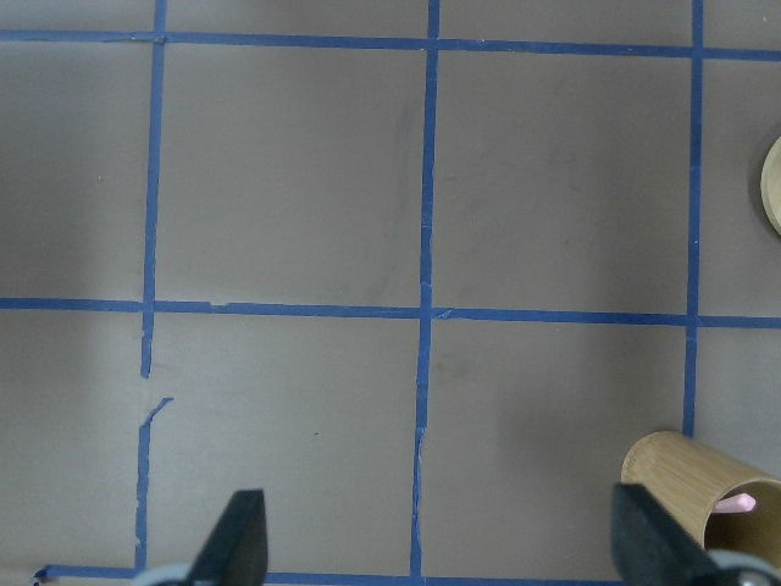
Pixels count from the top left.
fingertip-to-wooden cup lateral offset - Right by 0.205 meters
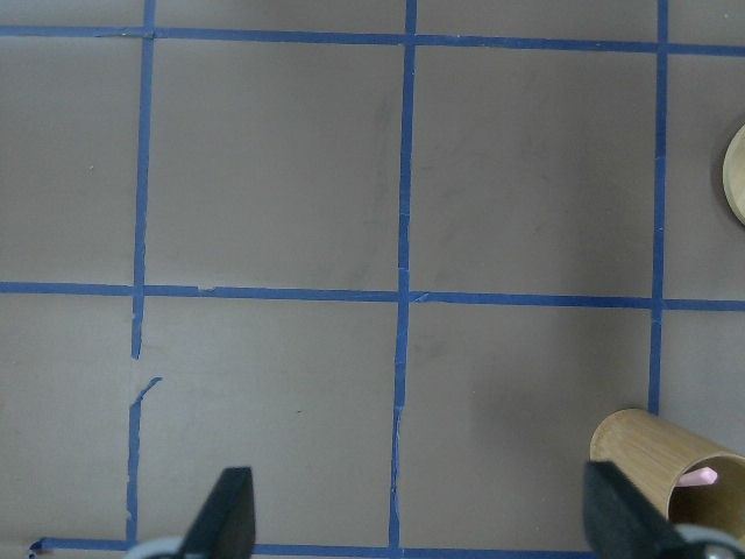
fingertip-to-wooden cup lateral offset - Right by 0.202 meters
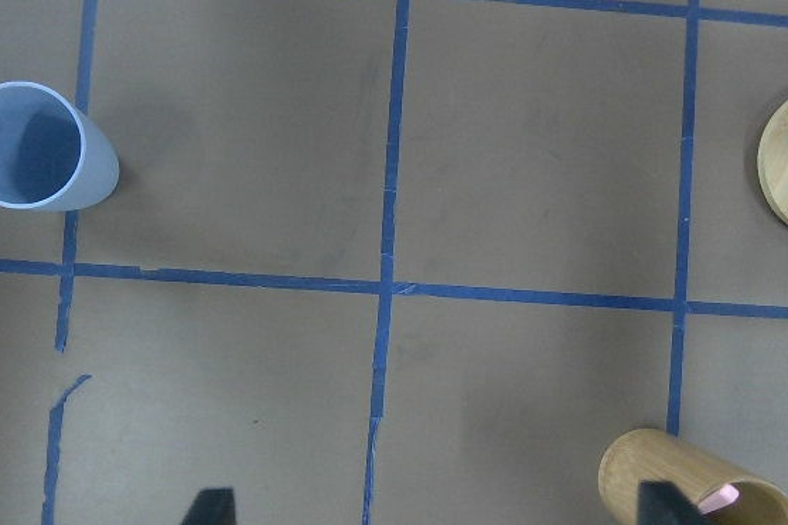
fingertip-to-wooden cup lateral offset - Right by 0.238 meters
